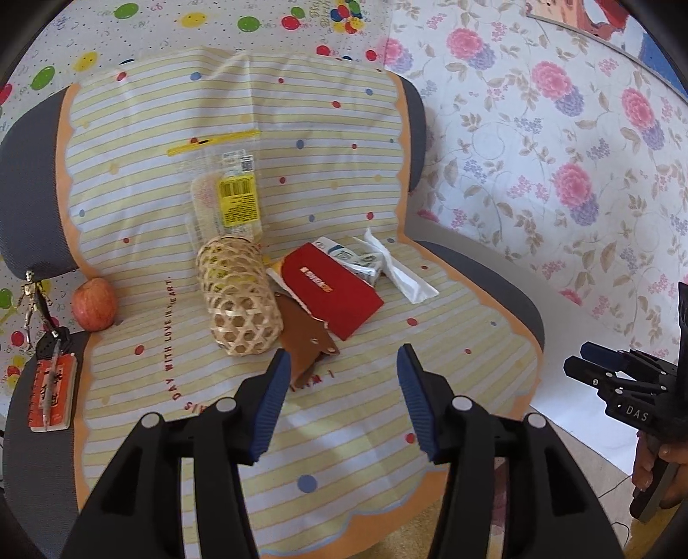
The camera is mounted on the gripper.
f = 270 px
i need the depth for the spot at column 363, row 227 47.7 cm
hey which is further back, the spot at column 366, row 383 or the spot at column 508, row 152 the spot at column 508, row 152
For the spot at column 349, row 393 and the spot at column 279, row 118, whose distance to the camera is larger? the spot at column 279, row 118
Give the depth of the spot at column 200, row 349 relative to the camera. 24.5 cm
